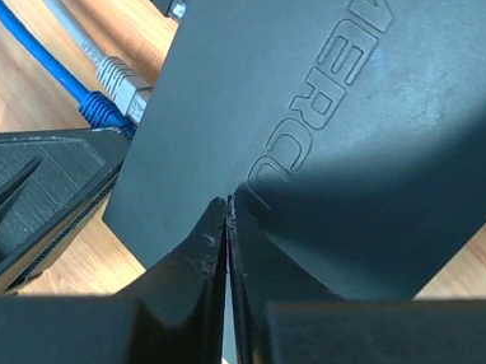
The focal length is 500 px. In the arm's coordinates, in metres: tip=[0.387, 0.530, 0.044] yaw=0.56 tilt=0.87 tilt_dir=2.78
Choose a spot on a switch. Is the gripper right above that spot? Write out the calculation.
Switch: at (404, 65)
Going straight down, the gripper lands at: (232, 204)
Gap right in the picture ≈ 0.050 m
Gap up in the picture ≈ 0.043 m
Picture right, in the arm's axes = (cos(yaw), sin(yaw)) = (cos(0.56), sin(0.56)) = (0.847, 0.531)
Picture up, in the arm's axes = (-sin(yaw), cos(yaw)) = (-0.531, 0.847)
Move = gap right × picture right + gap up × picture up = 0.050 × (0.847, 0.531) + 0.043 × (-0.531, 0.847) = (0.020, 0.063) m
New position = tip + move = (0.387, 0.530) + (0.020, 0.063) = (0.407, 0.593) m
Distance to move = √(0.020² + 0.063²) = 0.066 m
Lined up (within 0.02 m)? 0.066 ≥ 0.02, so no
